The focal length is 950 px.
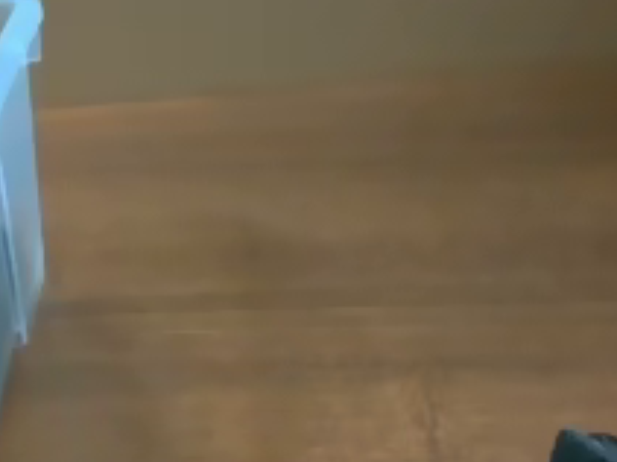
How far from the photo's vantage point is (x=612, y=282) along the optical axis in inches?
17.51

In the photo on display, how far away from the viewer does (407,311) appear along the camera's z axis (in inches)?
16.80

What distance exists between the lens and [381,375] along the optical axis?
0.392 meters

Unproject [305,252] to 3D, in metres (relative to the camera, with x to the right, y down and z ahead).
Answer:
(-0.003, 0.010, 0.467)

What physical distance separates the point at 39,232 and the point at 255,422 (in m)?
0.142

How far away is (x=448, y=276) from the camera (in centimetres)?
45.0

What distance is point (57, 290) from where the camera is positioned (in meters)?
0.442

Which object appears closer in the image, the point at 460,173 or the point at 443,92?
the point at 460,173

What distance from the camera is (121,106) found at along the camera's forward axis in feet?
2.020

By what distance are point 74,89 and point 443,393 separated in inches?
13.54

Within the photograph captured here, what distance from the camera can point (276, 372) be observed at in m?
0.393

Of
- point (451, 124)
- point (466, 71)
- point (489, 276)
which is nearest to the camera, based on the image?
point (489, 276)

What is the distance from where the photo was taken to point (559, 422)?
0.372 meters

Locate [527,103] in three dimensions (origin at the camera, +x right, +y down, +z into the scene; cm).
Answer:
(12.7, -7.7, 59.8)

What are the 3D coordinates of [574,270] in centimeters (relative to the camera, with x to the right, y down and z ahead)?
(11.3, 1.5, 45.1)

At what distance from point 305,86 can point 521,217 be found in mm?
195

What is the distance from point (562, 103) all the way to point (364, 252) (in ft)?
0.650

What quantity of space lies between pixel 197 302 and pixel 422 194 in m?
0.142

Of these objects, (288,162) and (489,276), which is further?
(288,162)

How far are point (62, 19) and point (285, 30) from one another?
143mm

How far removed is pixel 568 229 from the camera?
1.570 ft

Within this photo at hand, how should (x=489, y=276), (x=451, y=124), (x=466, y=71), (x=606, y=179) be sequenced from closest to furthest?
1. (x=489, y=276)
2. (x=606, y=179)
3. (x=451, y=124)
4. (x=466, y=71)

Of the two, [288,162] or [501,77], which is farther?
[501,77]
